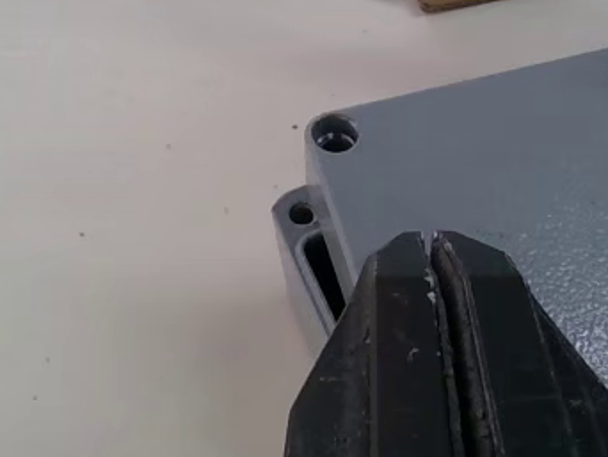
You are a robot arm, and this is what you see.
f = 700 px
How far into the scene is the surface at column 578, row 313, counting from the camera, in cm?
Maybe 10.2 cm.

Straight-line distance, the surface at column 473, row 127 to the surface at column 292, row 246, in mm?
About 37 mm, straight-line.

